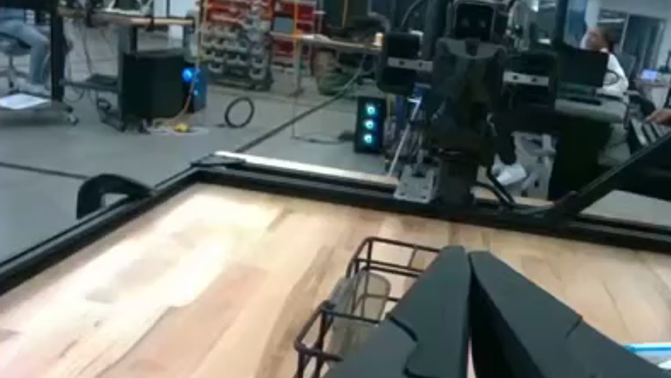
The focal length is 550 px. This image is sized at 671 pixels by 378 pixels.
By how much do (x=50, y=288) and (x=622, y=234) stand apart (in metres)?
0.723

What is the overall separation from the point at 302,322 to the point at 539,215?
1.484 feet

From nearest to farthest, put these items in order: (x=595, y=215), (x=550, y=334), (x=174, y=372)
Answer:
(x=550, y=334) < (x=174, y=372) < (x=595, y=215)

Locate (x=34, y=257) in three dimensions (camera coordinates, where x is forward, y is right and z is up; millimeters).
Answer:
(562, -277, -64)

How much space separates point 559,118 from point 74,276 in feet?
3.146

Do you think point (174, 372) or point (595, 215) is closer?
point (174, 372)

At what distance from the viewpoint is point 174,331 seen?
48.6 centimetres

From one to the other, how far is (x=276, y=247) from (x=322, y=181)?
252 mm

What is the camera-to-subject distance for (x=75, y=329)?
47.7 centimetres

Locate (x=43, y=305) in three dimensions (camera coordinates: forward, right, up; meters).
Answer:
(0.510, -0.245, -0.099)

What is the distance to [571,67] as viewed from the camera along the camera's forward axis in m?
1.299

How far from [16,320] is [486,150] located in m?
0.543

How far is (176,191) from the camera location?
817 mm

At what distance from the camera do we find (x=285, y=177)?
2.932 ft

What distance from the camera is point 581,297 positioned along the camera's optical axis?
60.2 centimetres

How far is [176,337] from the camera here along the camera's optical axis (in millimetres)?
474

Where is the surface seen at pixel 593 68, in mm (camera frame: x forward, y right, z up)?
(1293, 644, 301)

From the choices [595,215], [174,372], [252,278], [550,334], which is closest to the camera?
[550,334]

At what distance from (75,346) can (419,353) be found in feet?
1.474

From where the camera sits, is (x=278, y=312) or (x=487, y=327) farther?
(x=278, y=312)

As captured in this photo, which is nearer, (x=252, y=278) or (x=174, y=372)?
(x=174, y=372)

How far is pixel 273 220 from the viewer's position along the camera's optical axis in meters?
0.753

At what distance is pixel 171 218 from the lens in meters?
0.731
